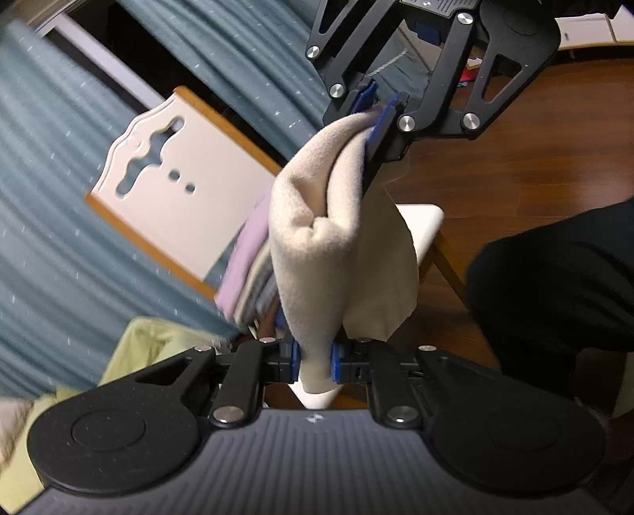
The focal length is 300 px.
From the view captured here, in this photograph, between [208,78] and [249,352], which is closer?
[249,352]

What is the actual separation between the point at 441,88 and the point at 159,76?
192.1 cm

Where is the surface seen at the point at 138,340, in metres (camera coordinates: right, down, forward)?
(-0.776, 0.379, 1.090)

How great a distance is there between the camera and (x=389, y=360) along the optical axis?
8.6 centimetres

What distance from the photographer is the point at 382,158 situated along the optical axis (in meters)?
0.12

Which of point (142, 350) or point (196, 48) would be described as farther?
point (196, 48)

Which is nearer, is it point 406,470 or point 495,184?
point 406,470

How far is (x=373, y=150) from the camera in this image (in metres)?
0.12

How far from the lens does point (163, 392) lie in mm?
61

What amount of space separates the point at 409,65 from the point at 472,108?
205.5cm

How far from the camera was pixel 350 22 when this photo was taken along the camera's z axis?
119 millimetres

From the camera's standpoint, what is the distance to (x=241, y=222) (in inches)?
27.84

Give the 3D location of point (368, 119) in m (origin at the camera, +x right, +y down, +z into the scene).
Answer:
(0.024, -0.060, 0.119)

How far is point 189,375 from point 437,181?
4.610 ft

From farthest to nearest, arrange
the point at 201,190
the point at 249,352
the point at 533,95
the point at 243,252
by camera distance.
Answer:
the point at 533,95, the point at 201,190, the point at 243,252, the point at 249,352

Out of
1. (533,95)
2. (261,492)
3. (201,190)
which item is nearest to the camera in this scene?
(261,492)

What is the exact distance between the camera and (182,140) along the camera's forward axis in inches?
25.51

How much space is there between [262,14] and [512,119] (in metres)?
1.64

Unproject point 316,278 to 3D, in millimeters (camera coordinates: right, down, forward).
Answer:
(1, 7, 88)

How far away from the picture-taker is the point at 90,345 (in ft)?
3.63

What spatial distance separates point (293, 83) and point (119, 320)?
159.1 centimetres

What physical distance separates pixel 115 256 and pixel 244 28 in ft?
4.87

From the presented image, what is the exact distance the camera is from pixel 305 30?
1.54m
